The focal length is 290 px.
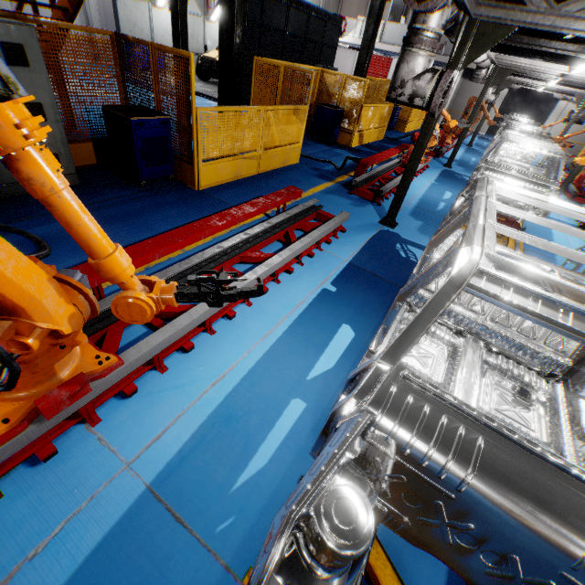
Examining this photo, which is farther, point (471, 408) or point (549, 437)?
point (549, 437)

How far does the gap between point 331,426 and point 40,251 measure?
13.6 feet

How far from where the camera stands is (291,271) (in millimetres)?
4379

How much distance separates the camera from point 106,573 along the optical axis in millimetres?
1753

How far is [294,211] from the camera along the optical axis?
5242 millimetres

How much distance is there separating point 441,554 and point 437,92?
501cm

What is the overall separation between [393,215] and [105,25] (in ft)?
68.9

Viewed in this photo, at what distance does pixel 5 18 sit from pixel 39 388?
5.45 metres

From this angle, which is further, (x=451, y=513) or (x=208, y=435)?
(x=208, y=435)

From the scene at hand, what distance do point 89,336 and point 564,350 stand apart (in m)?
4.74

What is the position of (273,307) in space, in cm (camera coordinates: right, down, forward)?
(-24, 20, 379)

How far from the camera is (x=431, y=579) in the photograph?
2000 millimetres

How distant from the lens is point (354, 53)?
33.8 metres

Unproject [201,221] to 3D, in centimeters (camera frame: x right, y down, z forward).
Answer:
(-122, -95, 393)

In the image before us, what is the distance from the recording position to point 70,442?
224cm

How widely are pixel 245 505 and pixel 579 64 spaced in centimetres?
1052

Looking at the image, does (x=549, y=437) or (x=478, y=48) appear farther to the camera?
(x=478, y=48)

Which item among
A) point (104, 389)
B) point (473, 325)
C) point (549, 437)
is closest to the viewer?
point (104, 389)

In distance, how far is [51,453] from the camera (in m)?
2.12

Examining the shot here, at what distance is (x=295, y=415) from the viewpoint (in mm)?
2723

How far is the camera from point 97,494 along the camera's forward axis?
6.66 feet

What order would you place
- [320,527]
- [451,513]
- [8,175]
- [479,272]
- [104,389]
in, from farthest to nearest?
[8,175], [104,389], [479,272], [451,513], [320,527]

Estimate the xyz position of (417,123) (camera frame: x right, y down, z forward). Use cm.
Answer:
(816, -1103, 1912)
